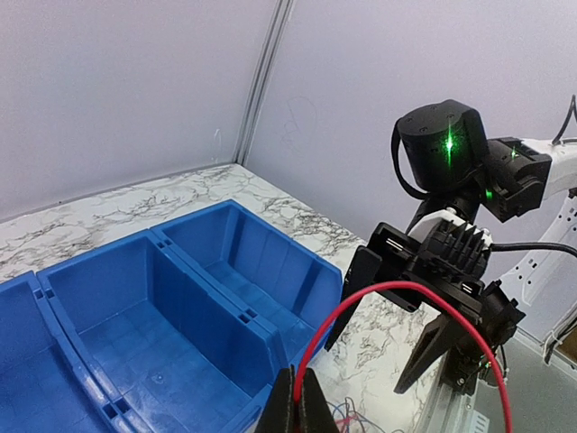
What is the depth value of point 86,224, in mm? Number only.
467
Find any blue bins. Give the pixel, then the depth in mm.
135,298, 365 mm
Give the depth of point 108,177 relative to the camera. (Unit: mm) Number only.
587
